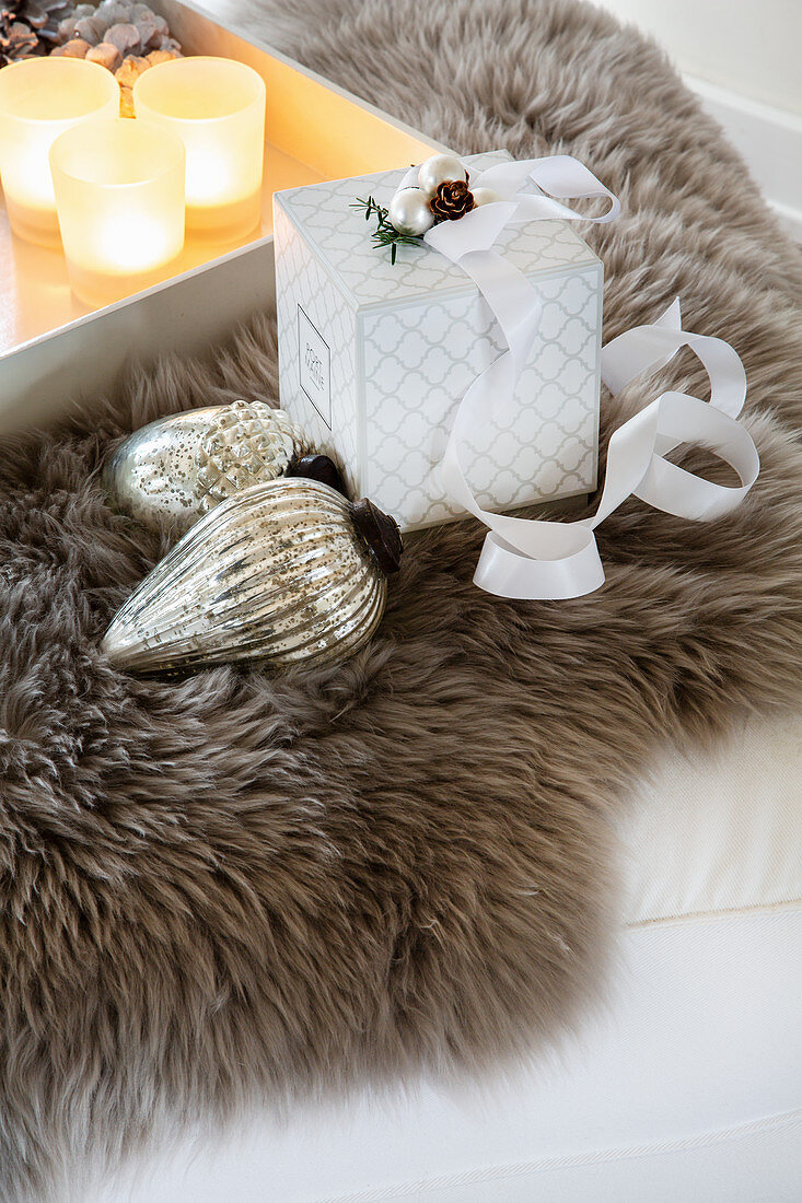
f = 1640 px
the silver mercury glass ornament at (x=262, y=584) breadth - 6.1cm
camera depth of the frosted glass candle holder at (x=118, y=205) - 71.7cm
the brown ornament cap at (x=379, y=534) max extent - 2.7cm
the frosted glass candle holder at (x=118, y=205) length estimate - 8.2cm
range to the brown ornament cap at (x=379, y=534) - 58.3cm
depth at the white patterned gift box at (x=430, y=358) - 59.9cm
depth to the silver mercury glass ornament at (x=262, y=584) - 56.2cm
